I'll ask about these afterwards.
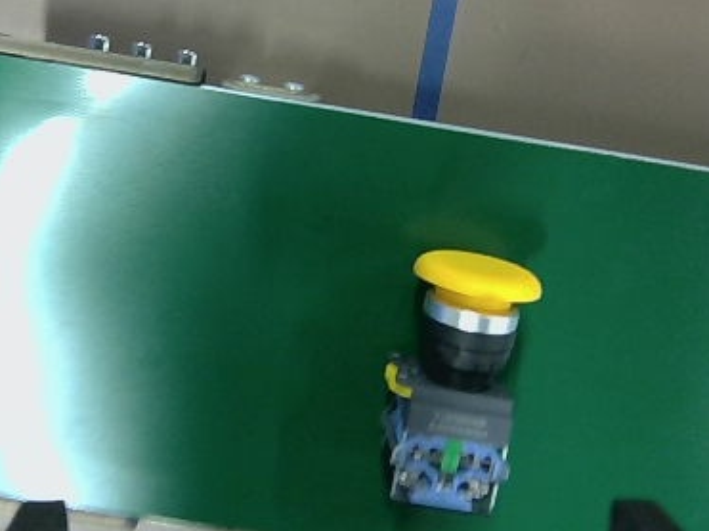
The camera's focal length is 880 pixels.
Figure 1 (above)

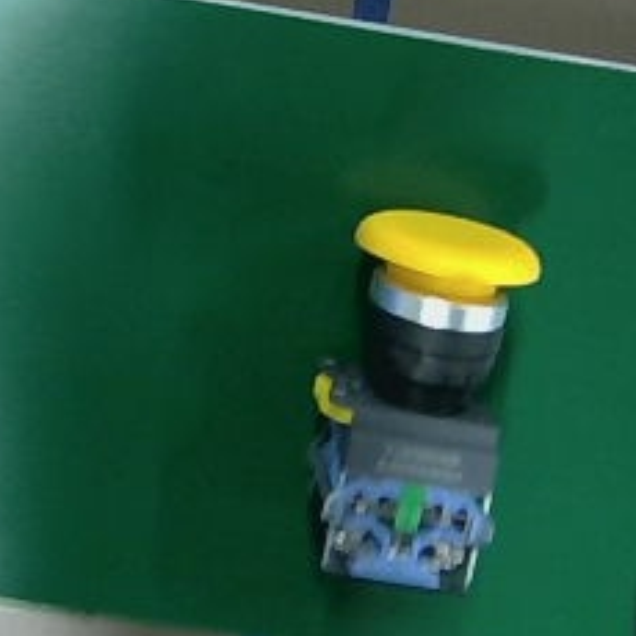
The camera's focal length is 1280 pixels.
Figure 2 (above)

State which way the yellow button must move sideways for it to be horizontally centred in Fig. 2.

left

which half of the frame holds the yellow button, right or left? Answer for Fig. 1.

right

